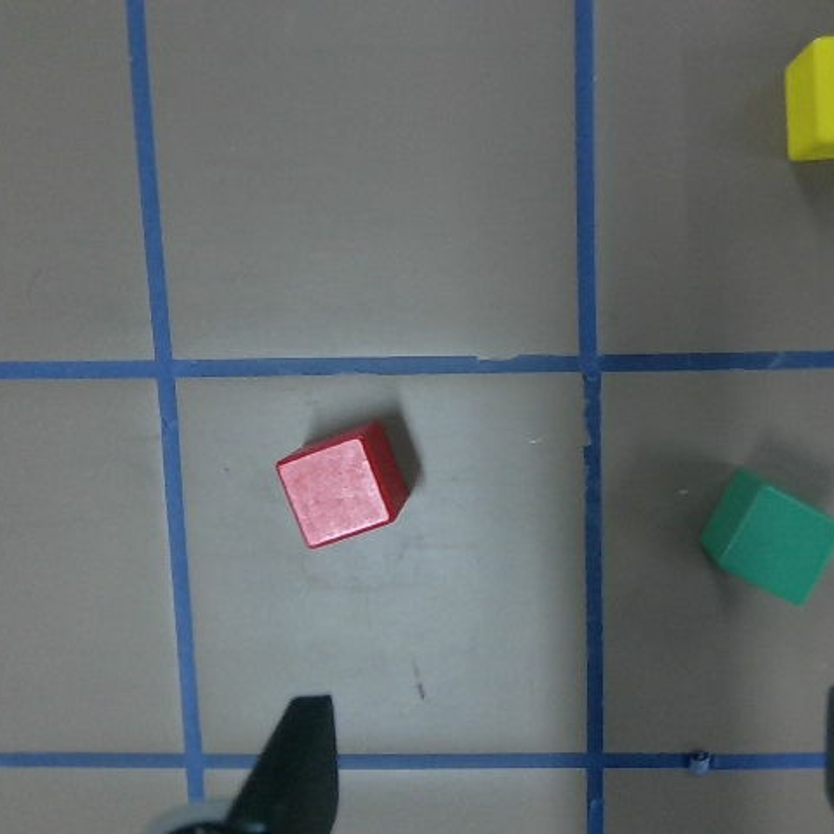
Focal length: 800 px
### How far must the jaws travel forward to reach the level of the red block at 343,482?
25.3 cm

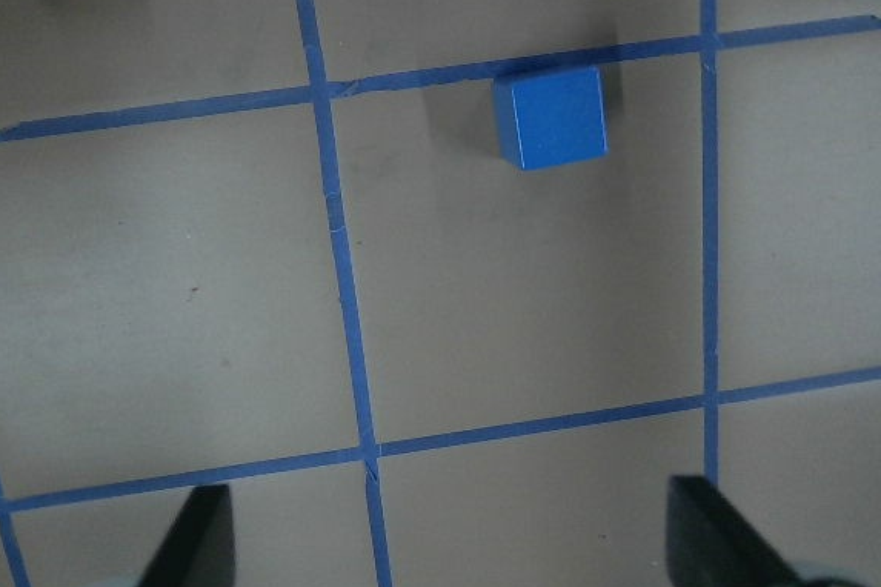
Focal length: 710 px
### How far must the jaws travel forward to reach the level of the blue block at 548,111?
23.4 cm

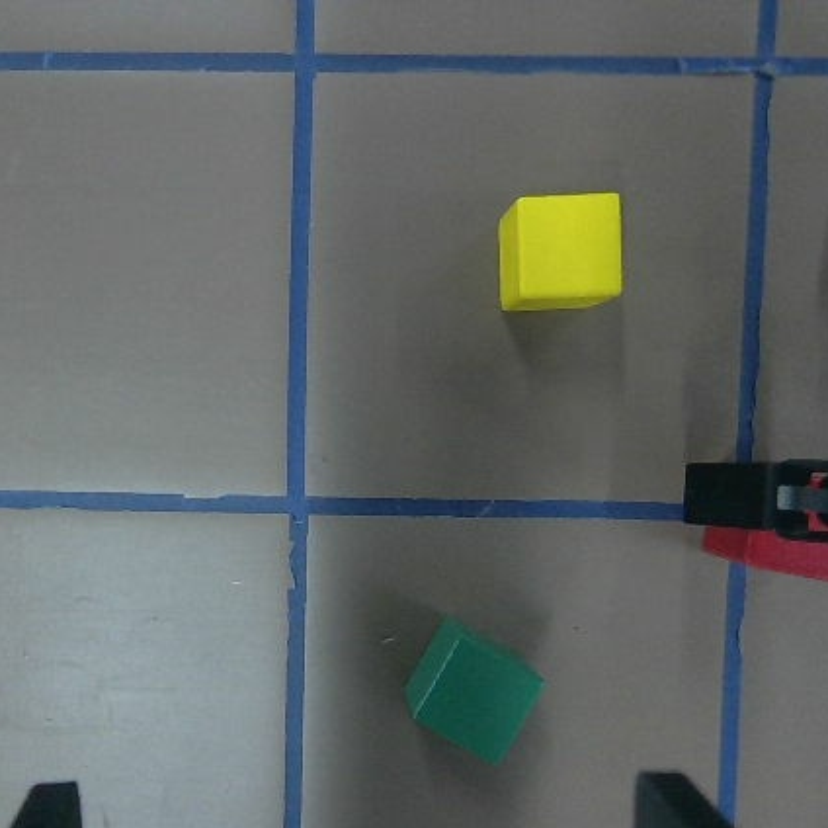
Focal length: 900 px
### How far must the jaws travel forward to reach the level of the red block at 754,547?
28.1 cm

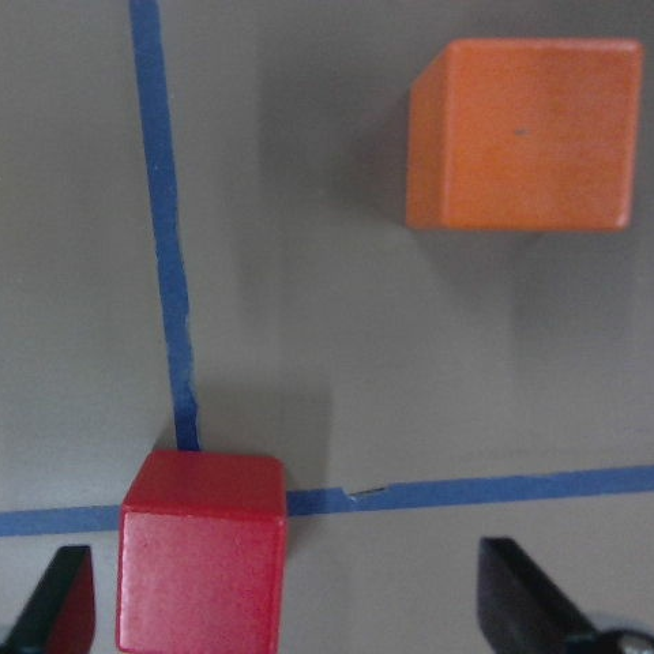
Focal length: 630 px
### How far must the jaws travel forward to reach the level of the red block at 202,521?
2.5 cm

